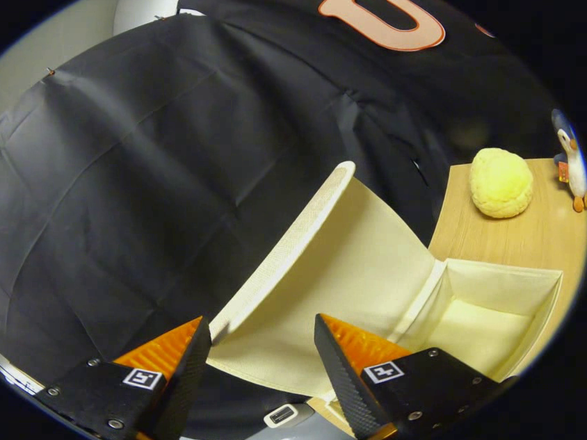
Input: Estimate the camera's range to the spot at pixel (272,172). A rough figure will do. Don't use digits.
Output: sixty-one centimetres
Input: Estimate the camera's range to the spot at pixel (218,193). A rough figure will do. Don't use digits.
Output: fifty-five centimetres
Input: Estimate the camera's range to the spot at pixel (287,62). A rough figure will do. Don't use digits.
Output: sixty-four centimetres
Input: Estimate the camera's range to the spot at pixel (88,217). A rough figure will do. Don't use digits.
Output: forty centimetres
Input: Estimate the camera's range to the spot at pixel (254,71). A rough figure will do. Don't use digits.
Output: sixty-two centimetres
